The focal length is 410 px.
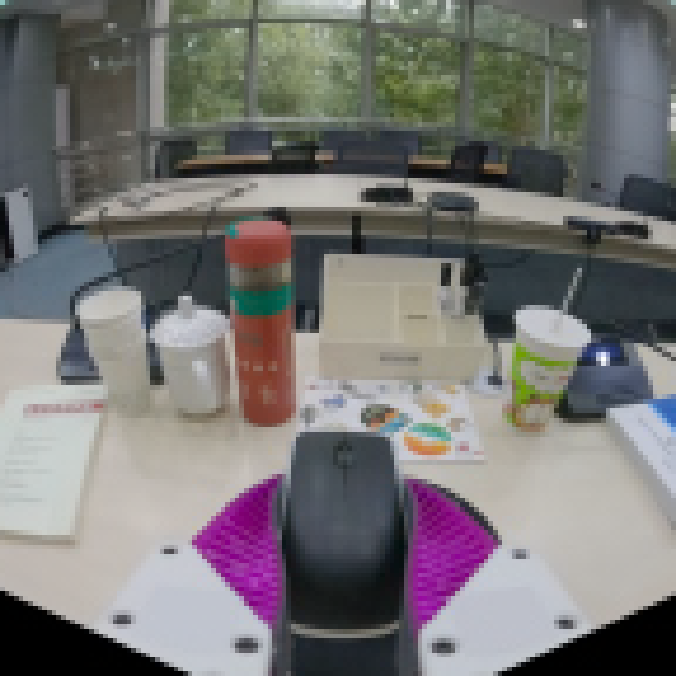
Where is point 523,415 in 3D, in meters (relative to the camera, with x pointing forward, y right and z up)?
(0.435, 0.213, -0.090)

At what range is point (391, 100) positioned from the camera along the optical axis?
14.369 ft

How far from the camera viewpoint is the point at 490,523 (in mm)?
342

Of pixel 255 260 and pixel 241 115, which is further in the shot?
pixel 241 115

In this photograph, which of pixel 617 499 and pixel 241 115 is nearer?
pixel 617 499

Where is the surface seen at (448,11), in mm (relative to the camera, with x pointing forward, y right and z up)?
(3713, 1353, 4018)

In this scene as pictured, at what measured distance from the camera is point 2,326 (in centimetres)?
64.3

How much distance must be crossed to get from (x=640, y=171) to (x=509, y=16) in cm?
270.7

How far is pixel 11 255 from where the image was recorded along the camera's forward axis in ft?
10.196

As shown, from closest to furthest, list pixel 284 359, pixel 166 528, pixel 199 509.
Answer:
pixel 166 528, pixel 199 509, pixel 284 359

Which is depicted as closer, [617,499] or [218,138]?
[617,499]

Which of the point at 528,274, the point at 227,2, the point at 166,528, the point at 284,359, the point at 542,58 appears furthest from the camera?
the point at 542,58

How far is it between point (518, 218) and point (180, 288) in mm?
1532

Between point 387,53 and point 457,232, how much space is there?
395.6 cm

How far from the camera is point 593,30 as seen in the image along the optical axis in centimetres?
274.6

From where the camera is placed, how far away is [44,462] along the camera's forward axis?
1.176ft

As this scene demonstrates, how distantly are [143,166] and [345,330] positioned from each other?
5.069 metres

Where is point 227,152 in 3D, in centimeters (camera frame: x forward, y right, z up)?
(385.0, -115.0, 191.4)

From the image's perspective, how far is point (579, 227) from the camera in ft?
4.761

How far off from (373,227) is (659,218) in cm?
291.9

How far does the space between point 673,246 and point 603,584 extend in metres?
1.982

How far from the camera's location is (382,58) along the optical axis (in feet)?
13.433

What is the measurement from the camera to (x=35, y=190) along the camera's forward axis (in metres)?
3.715
